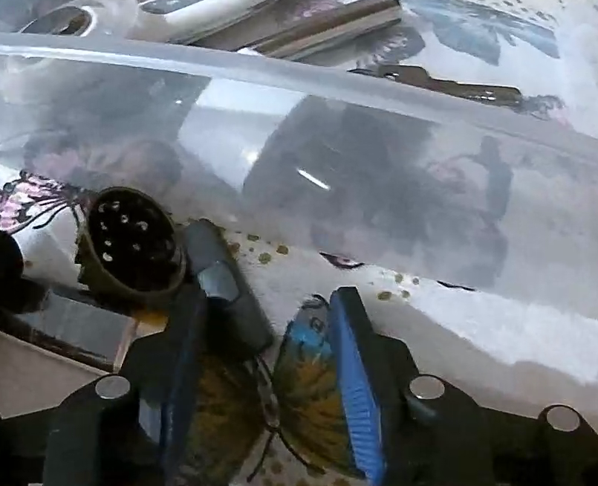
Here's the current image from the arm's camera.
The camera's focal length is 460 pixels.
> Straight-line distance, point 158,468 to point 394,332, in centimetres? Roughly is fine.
Straight line: 8 cm.
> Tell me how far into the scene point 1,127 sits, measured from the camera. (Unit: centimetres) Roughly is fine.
It's 12 cm away.
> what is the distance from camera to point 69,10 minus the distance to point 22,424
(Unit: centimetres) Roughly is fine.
My estimate is 7 cm.
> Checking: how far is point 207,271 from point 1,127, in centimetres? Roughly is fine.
Best guess: 8 cm.
